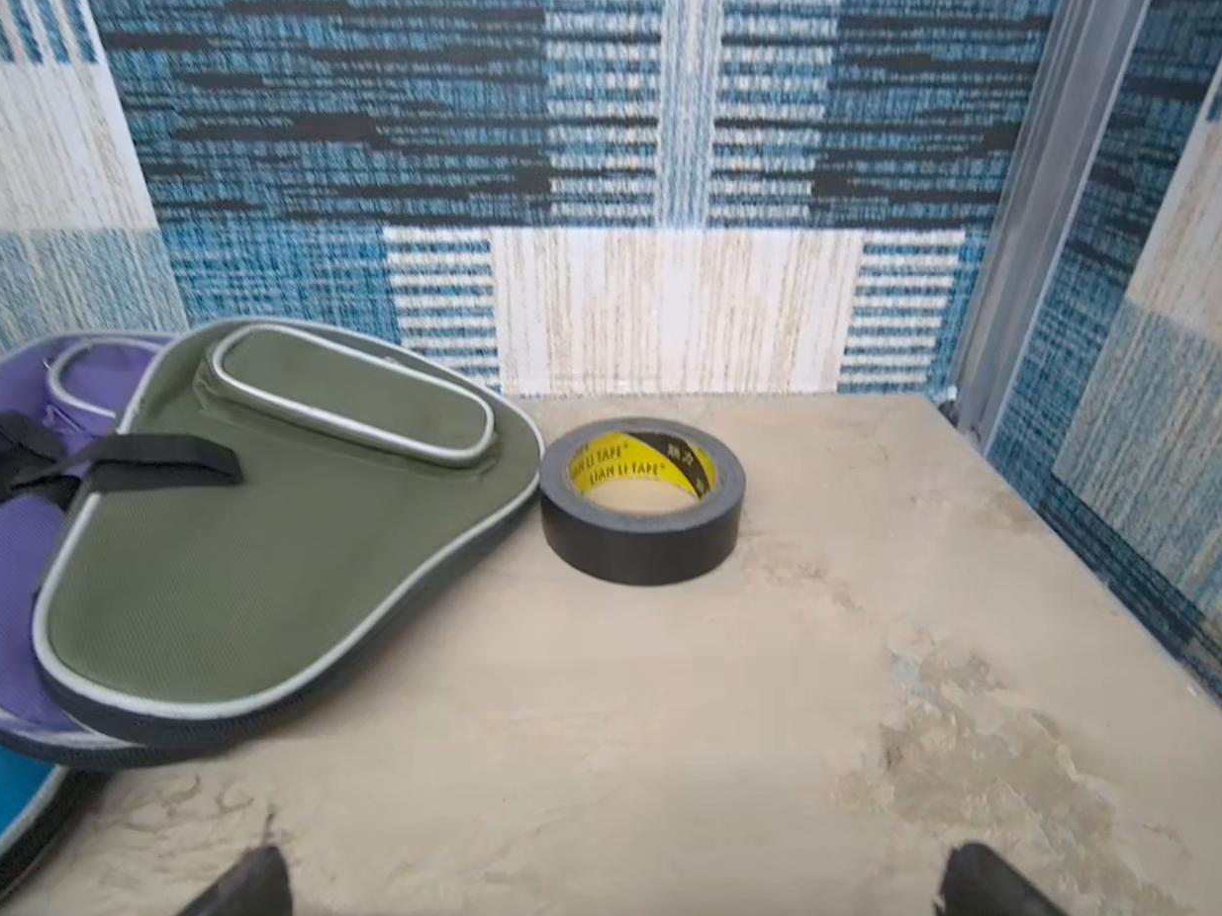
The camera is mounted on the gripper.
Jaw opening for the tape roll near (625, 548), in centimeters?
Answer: ~9.7 centimeters
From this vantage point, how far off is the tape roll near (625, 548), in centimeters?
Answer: ~31.3 centimeters
